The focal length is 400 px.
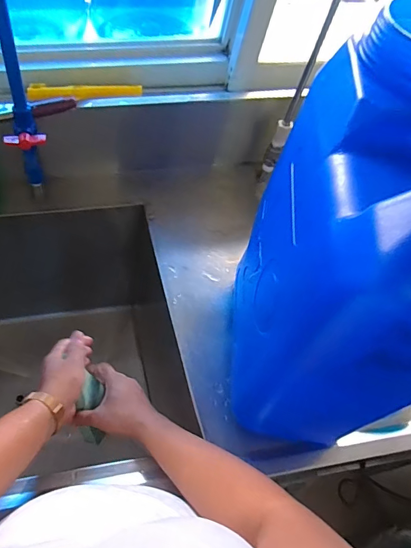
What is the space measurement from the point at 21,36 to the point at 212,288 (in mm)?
679

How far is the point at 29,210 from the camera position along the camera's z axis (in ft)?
2.552

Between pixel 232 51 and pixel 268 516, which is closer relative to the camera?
pixel 268 516

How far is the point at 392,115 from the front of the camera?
1.270 feet

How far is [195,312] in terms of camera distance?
670 millimetres

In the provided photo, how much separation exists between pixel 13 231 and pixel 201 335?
0.750 meters

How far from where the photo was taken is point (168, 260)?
719 mm

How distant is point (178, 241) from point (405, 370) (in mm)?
467

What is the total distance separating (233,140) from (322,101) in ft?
1.471

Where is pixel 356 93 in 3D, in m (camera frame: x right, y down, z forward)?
(0.126, -0.155, 0.399)

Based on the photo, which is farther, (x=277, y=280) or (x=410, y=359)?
(x=277, y=280)

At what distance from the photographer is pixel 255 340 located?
48.6 cm

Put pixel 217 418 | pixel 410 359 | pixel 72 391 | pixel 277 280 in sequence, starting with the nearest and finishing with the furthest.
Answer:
pixel 410 359
pixel 277 280
pixel 72 391
pixel 217 418

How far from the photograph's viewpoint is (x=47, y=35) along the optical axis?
0.856 meters

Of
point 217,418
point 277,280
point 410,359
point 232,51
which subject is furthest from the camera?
point 232,51

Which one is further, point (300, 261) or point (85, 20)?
point (85, 20)

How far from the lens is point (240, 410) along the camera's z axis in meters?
0.555

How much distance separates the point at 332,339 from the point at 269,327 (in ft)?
0.299

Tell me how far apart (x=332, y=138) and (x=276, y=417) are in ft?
1.112

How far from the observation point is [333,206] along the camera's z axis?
0.373 metres

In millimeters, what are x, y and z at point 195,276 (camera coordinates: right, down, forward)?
(-25, 9, 710)

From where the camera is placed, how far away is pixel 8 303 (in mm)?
1146

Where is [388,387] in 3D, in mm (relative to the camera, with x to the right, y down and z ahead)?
(169, 112, 419)
